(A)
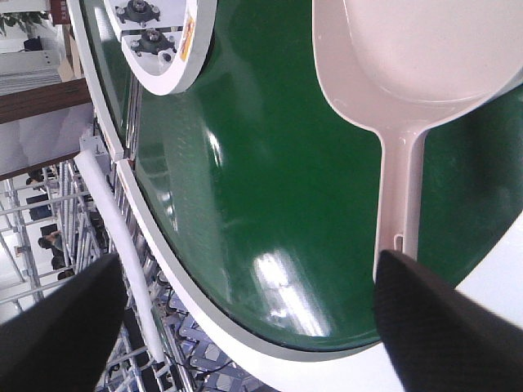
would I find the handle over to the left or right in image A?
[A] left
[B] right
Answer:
[B] right
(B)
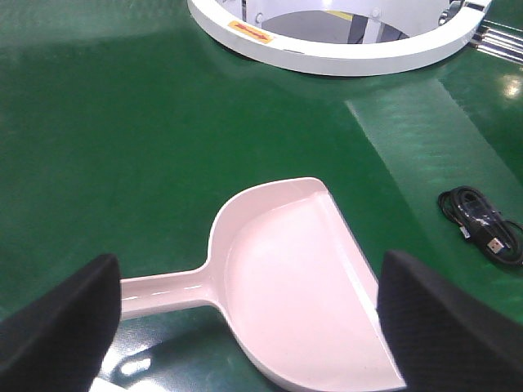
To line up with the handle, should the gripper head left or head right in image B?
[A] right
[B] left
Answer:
[B] left
